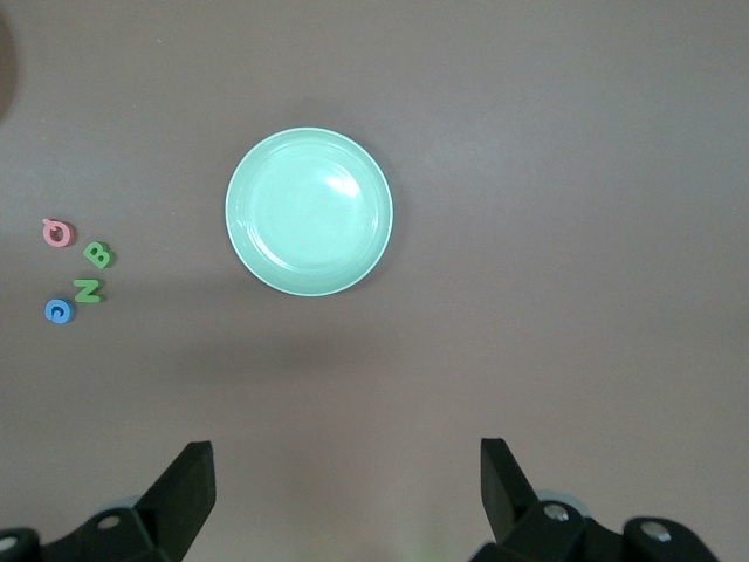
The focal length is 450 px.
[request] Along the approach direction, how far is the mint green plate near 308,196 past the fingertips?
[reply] 408 millimeters.
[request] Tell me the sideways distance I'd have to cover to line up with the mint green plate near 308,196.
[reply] 69 millimeters left.
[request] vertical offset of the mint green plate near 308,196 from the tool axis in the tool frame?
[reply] 120 millimeters up.
